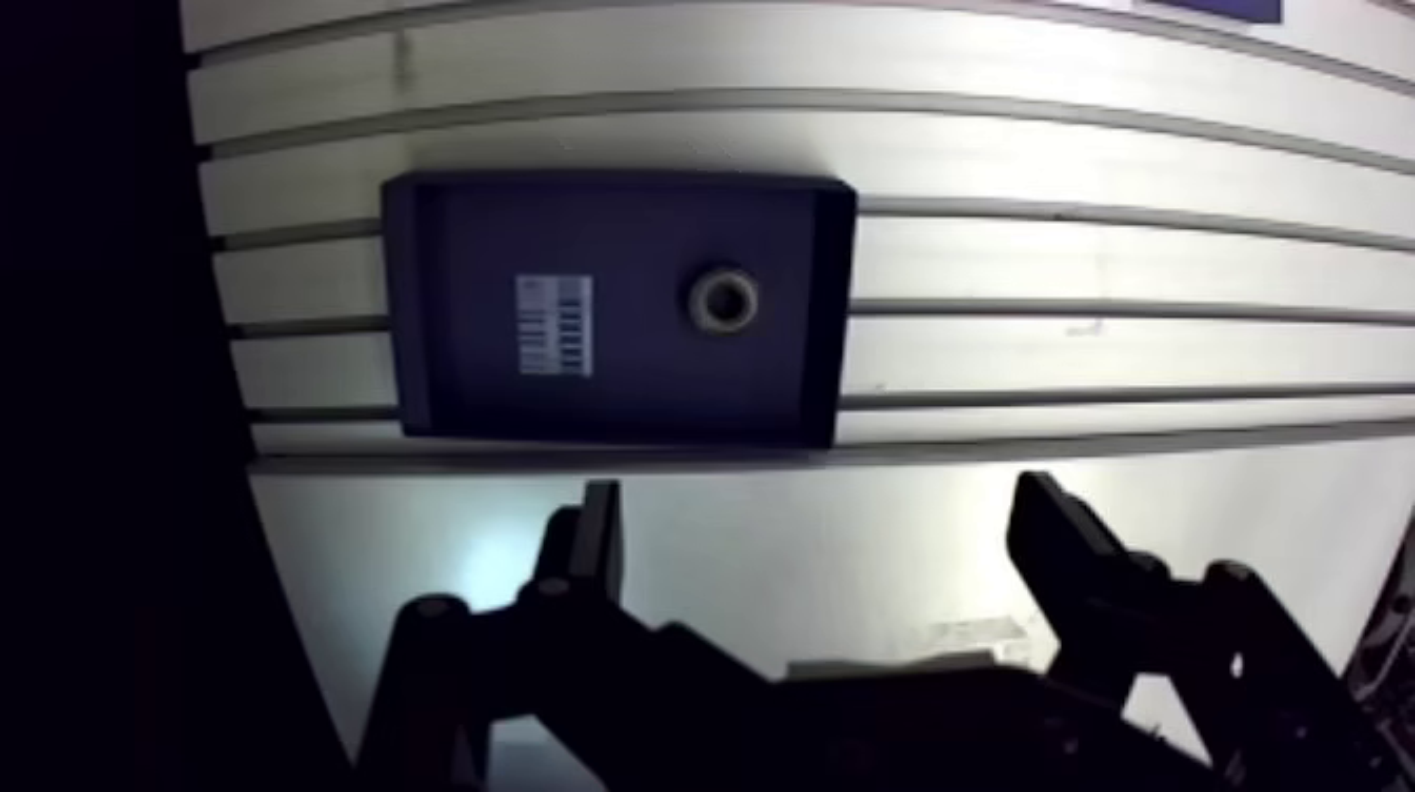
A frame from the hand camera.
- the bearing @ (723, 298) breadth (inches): 1.3
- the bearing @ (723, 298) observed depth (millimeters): 376
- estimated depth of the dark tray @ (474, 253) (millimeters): 369
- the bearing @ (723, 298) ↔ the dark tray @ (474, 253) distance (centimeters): 11.9
